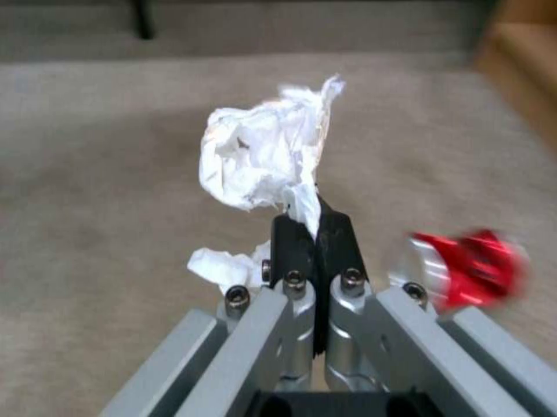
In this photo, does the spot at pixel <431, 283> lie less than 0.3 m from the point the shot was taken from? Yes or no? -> Yes
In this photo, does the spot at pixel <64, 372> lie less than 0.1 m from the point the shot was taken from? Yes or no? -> No
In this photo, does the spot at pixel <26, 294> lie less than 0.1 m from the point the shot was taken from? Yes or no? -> No
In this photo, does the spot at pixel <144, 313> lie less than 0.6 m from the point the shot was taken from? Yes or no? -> Yes
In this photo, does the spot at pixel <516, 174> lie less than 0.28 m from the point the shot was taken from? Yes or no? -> No
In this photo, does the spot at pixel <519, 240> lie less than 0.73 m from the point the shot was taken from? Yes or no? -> Yes
